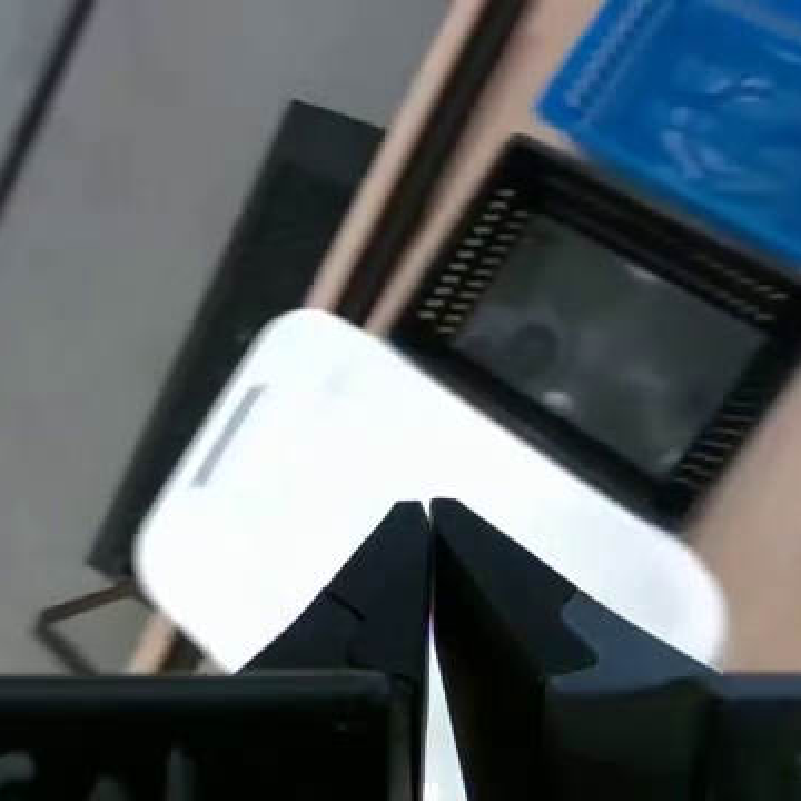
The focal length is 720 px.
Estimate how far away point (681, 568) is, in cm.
23.7
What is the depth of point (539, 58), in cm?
42.3
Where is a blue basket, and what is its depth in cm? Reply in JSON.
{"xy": [777, 110], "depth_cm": 35.1}
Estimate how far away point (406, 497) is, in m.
0.299
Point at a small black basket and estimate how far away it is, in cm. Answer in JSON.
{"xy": [584, 297], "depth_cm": 36.6}
